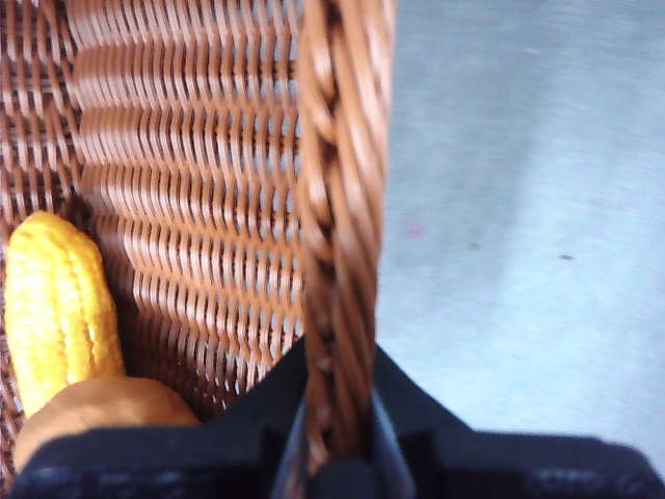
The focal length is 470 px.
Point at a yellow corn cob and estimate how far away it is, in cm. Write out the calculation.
Pixel: (60, 326)
Endpoints: (37, 214), (73, 381)
Apparent span = sqrt((73 - 37)^2 + (381 - 214)^2) = 171 px
Physical span ≈ 7.1 cm
Depth = focal length * physical span / apparent span = 470 * 7.1 / 171 = 19.5 cm
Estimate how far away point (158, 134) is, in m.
0.189
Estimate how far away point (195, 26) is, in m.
0.176
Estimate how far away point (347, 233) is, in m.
0.085
